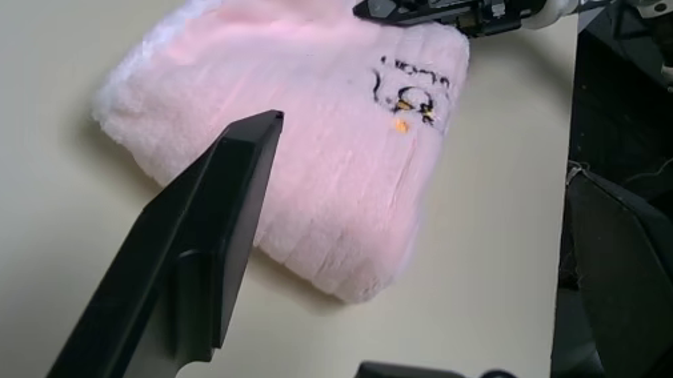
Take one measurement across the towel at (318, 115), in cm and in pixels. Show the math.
True size ≈ 13.2 cm
Endpoints: (177, 10), (422, 192)
Size in pixels = √((422 − 177)² + (192 − 10)²) = 305 px
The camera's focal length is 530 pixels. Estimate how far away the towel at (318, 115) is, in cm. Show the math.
Distance = focal length × true size / size in pixels = 530 × 13.2 / 305 = 22.9 cm
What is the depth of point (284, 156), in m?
0.21
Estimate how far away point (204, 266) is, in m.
0.07
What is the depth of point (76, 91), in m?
0.23
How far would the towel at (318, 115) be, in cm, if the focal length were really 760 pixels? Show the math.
Distance = focal length × true size / size in pixels = 760 × 13.2 / 305 = 32.9 cm
